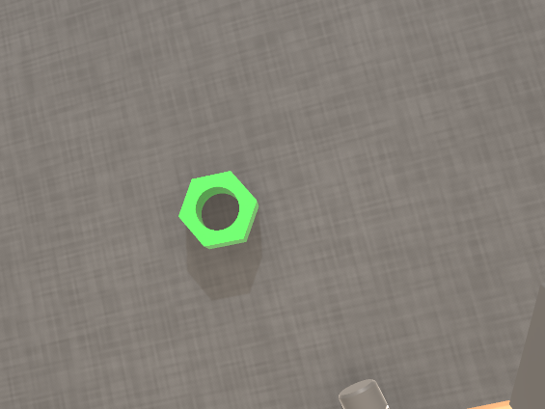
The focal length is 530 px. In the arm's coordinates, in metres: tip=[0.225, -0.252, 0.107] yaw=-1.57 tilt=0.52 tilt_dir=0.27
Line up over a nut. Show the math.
Nut: at (208, 190)
Spot straight below the gripper: (255, 316)
Error right in the image ~ -0.016 m
Error up in the image ~ 0.047 m
Image right, in the arm's axes = (cos(yaw), sin(yaw)) = (cos(-1.57), sin(-1.57)) = (0.001, -1.000)
Image up, in the arm's axes = (-sin(yaw), cos(yaw)) = (1.000, 0.001)
Move = error right * image right + error up * image up = -0.016 * (0.001, -1.000) + 0.047 * (1.000, 0.001) = (0.047, 0.016) m
Goal = tip + move = (0.225, -0.252) + (0.047, 0.016) = (0.272, -0.236) m
Length of the move = sqrt(0.047**2 + 0.016**2) = 0.050 m
Lined up before the move (within 0.02 m)? 0.050 >= 0.02, so no
